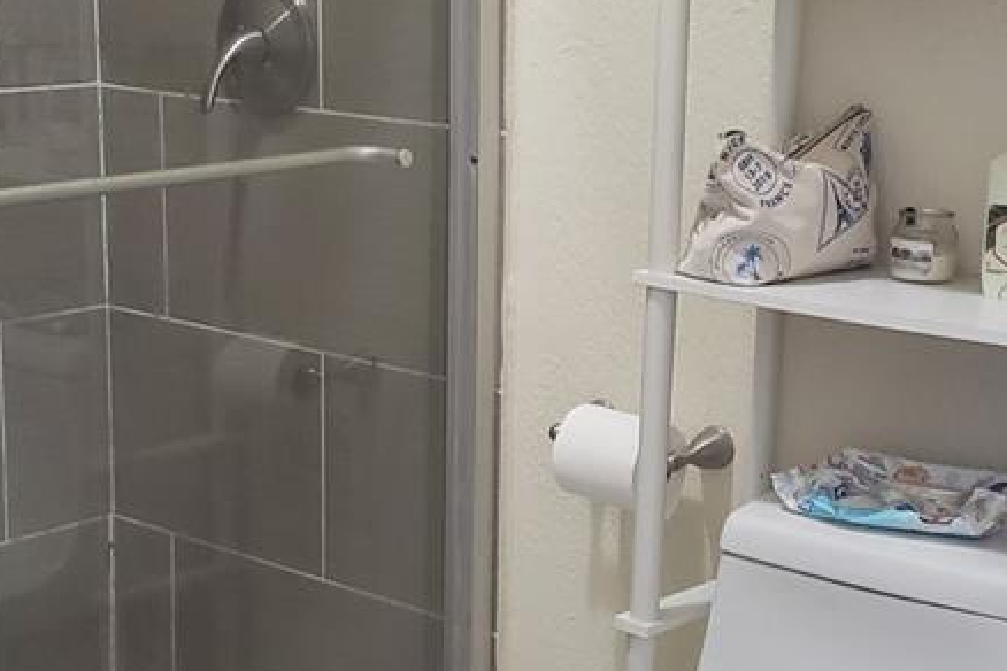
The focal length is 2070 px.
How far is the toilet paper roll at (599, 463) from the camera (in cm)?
219.7
